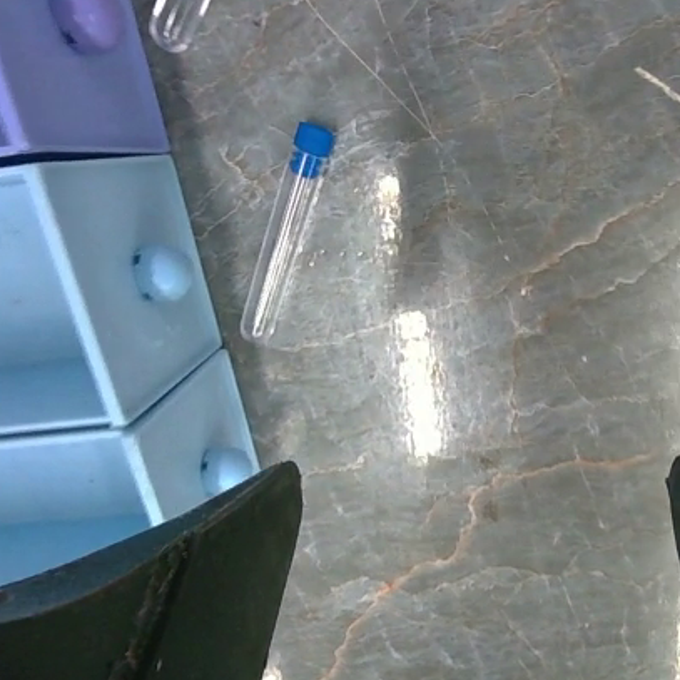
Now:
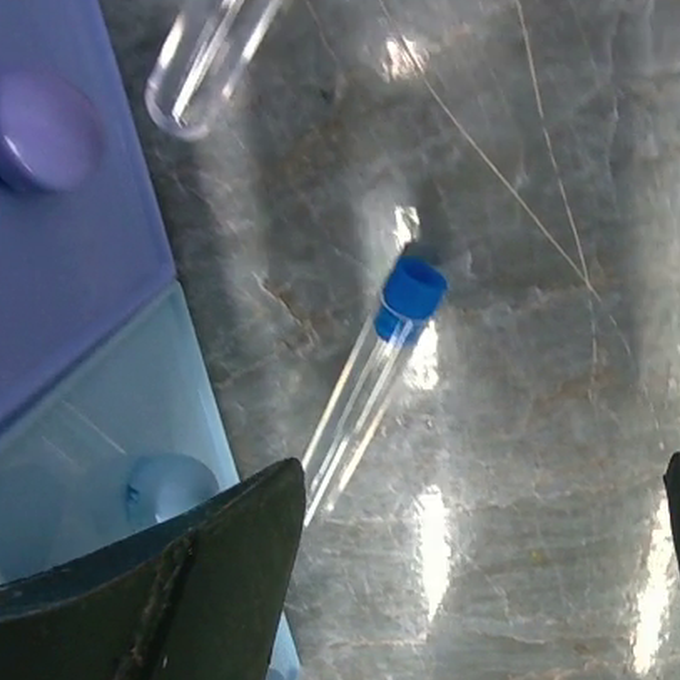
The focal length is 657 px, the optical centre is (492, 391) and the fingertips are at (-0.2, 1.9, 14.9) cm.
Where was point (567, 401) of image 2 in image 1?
[434, 226]
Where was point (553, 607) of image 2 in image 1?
[457, 419]
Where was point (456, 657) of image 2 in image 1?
[390, 480]
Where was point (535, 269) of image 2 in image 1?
[397, 128]
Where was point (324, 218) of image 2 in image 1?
[261, 104]
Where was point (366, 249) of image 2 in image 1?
[289, 124]
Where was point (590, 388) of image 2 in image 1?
[448, 214]
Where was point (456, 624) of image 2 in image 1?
[385, 443]
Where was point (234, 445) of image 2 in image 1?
[210, 285]
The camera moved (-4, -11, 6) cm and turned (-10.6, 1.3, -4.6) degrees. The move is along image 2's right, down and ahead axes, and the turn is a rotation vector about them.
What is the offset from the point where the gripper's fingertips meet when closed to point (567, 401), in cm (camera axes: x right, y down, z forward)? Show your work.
Match in image 1: (434, 226)
Lens distortion: small
With the camera's turn undone = (434, 226) rotated by (10.6, -1.3, 4.6) degrees = (434, 83)
Parallax in y = 83 - 401 = -318 px
Pixels from centre = 83 - 391 = -308 px
Depth = (focal length · move down - pixels from centre · move ahead) / parallax = (657 · (-11) - (-308) · 6) / (-318) = (-7227 - (-1848)) / (-318) = -5379 / (-318) = 16.9 cm
Right of the camera = (x - centre x) · depth / focal length = (567 - 492) · 16.9 / 657 = 1.9 cm
Down from the camera = (y - centre y) · depth / focal length = (401 - 391) · 16.9 / 657 = 0.3 cm
From the fingertips = (right, down, depth) - fingertips = (1.9, 0.3, 16.9) - (-0.2, 1.9, 14.9) = (2.1, -1.6, 2.0) cm
Between the fingers? no
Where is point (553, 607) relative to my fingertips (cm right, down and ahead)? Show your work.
Match in image 1: (457, 419)
Lens distortion: small
With the camera's turn undone = (457, 419) rotated by (10.6, -1.3, 4.6) degrees = (444, 293)
Parallax in y = 293 - 607 = -314 px
Pixels from centre = 293 - 391 = -98 px
Depth = (focal length · move down - pixels from centre · move ahead) / parallax = (657 · (-11) - (-98) · 6) / (-314) = (-7227 - (-588)) / (-314) = -6639 / (-314) = 21.1 cm
Right of the camera = (x - centre x) · depth / focal length = (553 - 492) · 21.1 / 657 = 2.0 cm
Down from the camera = (y - centre y) · depth / focal length = (607 - 391) · 21.1 / 657 = 6.9 cm
From the fingertips = (right, down, depth) - fingertips = (2.0, 6.9, 21.1) - (-0.2, 1.9, 14.9) = (2.2, 5.0, 6.2) cm
Between the fingers? no
